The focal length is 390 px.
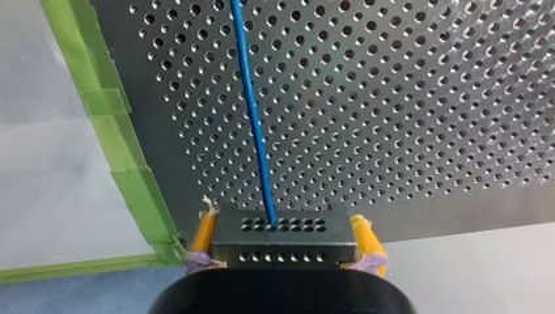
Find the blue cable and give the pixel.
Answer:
(253, 110)

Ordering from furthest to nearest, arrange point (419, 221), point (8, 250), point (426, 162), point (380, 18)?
point (8, 250)
point (419, 221)
point (426, 162)
point (380, 18)

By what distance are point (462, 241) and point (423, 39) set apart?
25.4 cm

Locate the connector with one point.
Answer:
(282,253)

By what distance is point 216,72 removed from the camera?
35.4cm

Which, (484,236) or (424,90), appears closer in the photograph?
(424,90)

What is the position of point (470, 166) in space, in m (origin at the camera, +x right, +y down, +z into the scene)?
(0.197, -0.001, 0.408)

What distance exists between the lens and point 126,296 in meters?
0.616

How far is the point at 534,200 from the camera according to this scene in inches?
17.00

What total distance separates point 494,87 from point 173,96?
11.55 inches

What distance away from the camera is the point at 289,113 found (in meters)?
0.377

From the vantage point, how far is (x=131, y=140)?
1.307ft

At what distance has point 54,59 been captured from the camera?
0.354 metres

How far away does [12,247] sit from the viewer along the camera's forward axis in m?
0.500

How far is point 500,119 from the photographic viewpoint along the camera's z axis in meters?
0.377

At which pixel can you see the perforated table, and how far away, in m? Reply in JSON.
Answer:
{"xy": [407, 98], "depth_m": 0.369}

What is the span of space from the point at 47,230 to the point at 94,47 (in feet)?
0.838

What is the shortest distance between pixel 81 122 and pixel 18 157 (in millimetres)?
95

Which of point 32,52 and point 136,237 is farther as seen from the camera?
point 136,237

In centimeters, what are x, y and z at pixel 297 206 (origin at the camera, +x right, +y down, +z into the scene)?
(2.1, 4.3, 44.4)
